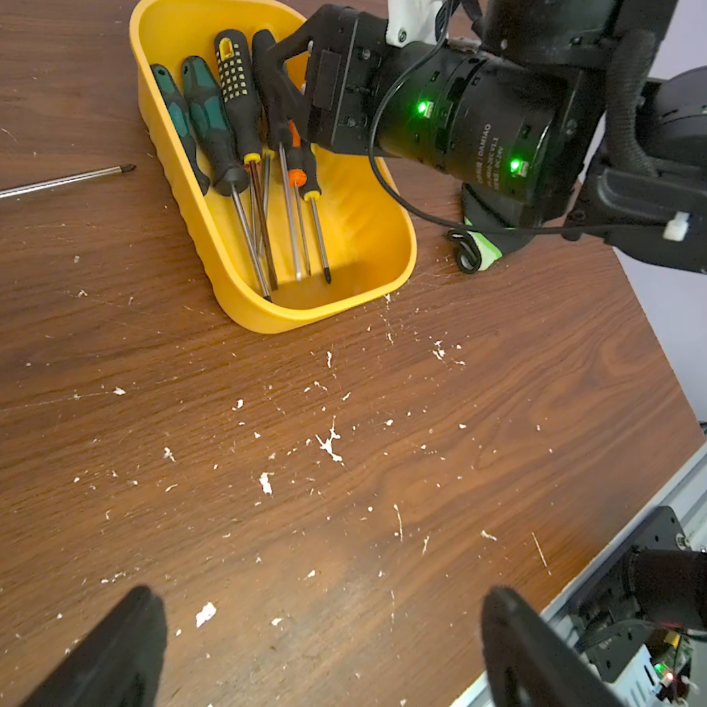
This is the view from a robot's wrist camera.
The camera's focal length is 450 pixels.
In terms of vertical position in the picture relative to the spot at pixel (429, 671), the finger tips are further up.
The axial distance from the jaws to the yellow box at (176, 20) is 0.333 metres.
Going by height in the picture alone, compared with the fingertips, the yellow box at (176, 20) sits higher.
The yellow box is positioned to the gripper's left.
